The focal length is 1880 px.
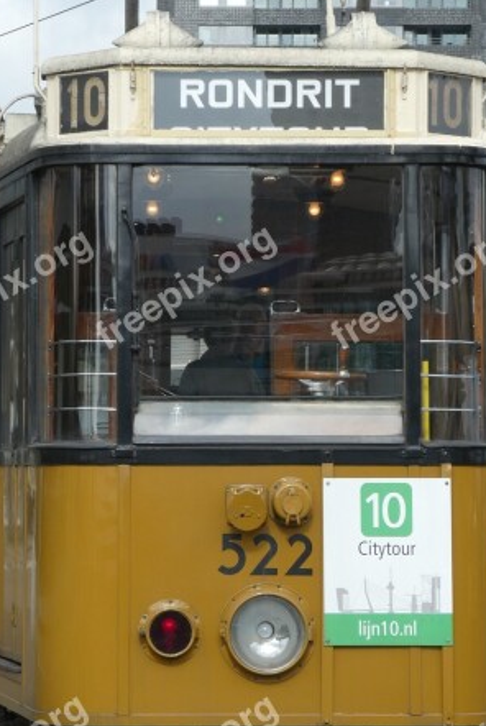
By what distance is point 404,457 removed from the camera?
6792 mm

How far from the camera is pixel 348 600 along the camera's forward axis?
6761 millimetres

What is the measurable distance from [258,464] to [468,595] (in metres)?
0.89

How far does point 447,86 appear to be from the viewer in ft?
23.0

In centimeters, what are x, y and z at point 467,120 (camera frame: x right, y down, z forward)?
(84, -91, 704)

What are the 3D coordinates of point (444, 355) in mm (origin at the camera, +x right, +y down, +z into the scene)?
(741, -27, 6922)

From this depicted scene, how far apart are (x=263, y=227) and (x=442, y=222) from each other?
2.17ft

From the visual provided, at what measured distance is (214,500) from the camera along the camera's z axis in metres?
6.76

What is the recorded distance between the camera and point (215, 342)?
690 cm

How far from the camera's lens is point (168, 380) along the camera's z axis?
22.6 ft

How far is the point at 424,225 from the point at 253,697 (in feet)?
5.99

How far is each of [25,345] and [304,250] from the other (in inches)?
47.3

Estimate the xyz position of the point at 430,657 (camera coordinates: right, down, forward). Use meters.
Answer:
(0.67, 1.06, 6.76)

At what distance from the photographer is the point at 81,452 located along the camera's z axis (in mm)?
6789

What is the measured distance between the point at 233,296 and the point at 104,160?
2.27ft

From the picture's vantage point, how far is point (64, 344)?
696 centimetres

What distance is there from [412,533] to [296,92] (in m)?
1.68

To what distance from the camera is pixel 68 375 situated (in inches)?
273
